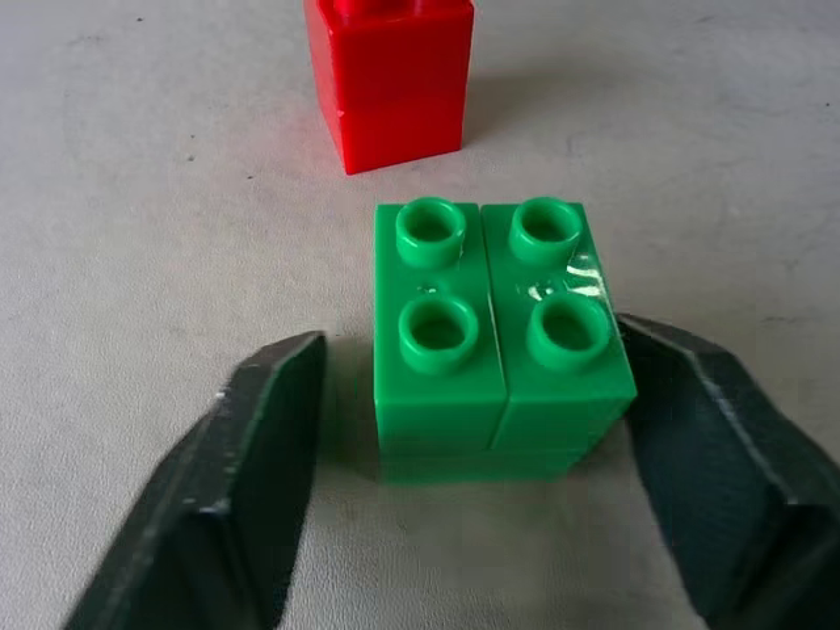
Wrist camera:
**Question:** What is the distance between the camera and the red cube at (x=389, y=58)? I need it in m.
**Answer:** Approx. 0.104 m.

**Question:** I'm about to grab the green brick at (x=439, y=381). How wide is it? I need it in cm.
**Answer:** Approx. 1.7 cm.

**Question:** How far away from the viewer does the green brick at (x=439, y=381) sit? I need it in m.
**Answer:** Approx. 0.071 m.

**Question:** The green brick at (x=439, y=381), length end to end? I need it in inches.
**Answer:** Approx. 1.6 in.

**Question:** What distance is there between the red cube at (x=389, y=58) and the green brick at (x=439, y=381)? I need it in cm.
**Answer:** Approx. 7.1 cm.

